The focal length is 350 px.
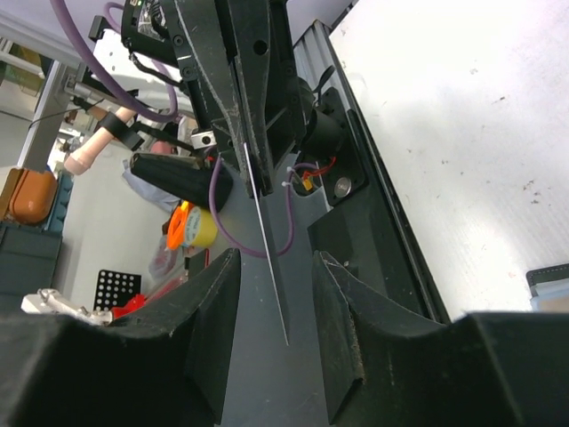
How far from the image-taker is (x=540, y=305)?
273mm

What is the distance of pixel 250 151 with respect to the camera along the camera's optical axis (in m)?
0.172

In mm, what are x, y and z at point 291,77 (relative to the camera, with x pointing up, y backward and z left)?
(85, -222, -5)

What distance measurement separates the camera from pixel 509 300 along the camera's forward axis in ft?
0.976

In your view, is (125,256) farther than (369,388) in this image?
Yes

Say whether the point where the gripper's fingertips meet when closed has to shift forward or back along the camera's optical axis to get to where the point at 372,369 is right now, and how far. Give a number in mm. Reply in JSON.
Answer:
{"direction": "back", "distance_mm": 92}

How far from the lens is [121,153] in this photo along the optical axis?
2.937 meters

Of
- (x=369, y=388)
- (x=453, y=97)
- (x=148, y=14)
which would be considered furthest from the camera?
(x=453, y=97)

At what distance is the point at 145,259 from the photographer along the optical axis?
254.8 centimetres

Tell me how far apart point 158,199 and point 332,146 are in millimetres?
2548

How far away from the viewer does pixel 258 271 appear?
0.608 meters

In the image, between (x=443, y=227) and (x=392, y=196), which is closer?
(x=443, y=227)

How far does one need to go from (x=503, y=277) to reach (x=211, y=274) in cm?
29.6

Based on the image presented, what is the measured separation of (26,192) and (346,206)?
95.52 inches

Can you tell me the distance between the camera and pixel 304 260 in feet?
1.708

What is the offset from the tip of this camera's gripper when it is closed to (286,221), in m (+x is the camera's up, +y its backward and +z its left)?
(0.004, -0.431, -0.009)

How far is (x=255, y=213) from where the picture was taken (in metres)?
0.665

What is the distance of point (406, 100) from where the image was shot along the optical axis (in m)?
0.444

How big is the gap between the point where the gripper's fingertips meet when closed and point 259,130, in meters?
0.065

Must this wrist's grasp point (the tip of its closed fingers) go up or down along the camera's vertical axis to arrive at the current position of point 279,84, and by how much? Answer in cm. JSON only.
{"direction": "up", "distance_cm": 9.9}

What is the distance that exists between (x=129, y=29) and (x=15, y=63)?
278.6 centimetres

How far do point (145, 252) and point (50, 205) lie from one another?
68.8 centimetres

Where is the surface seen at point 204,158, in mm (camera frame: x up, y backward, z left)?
(125, -818, 182)

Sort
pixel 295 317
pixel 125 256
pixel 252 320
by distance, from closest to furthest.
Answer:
pixel 295 317 → pixel 252 320 → pixel 125 256

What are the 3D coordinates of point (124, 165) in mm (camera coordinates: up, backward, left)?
(385, -2846, 1290)

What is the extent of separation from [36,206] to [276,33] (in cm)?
251.3

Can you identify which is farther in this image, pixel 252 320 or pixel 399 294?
pixel 252 320
